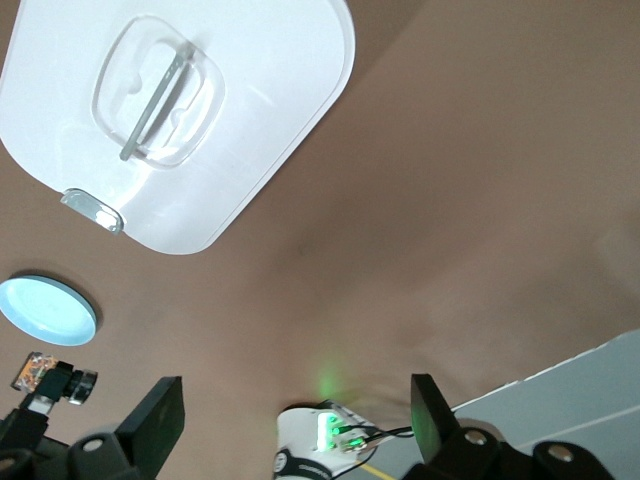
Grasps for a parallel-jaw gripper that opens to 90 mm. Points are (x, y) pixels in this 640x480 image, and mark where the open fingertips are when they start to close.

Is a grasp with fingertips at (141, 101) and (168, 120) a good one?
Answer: Yes

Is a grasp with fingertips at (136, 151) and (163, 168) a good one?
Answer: No

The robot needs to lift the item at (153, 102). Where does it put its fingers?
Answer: [[134, 109], [162, 130]]

